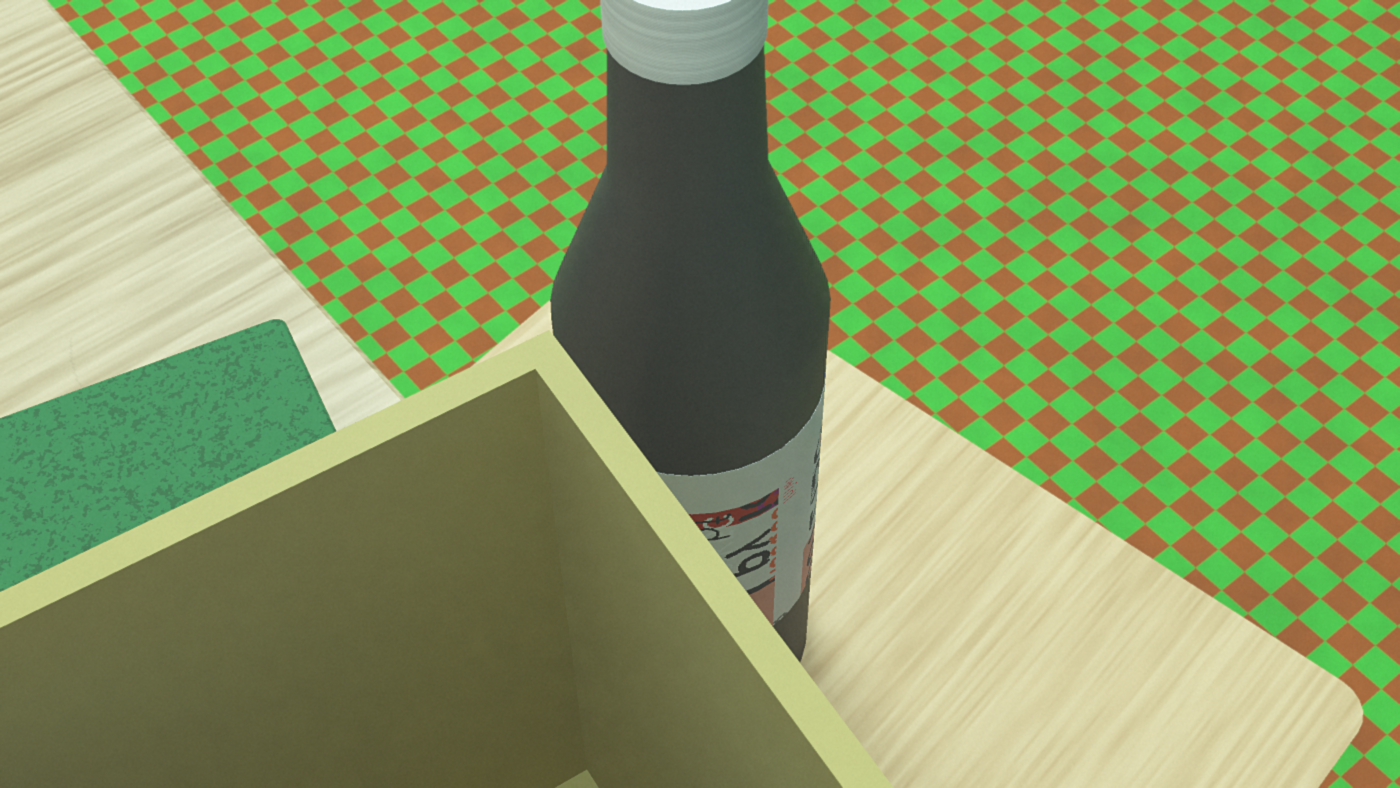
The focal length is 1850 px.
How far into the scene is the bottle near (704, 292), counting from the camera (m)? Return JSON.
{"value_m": 0.363}
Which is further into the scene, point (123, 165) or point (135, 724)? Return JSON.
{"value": "point (123, 165)"}
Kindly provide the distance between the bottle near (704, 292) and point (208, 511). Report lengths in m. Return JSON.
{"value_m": 0.103}
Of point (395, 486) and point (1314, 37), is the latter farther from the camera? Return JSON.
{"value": true}
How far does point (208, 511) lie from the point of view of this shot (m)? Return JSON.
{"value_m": 0.326}
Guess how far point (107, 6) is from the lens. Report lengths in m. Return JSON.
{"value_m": 1.746}
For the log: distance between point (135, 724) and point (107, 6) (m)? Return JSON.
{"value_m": 1.525}
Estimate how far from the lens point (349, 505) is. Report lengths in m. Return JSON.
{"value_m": 0.342}
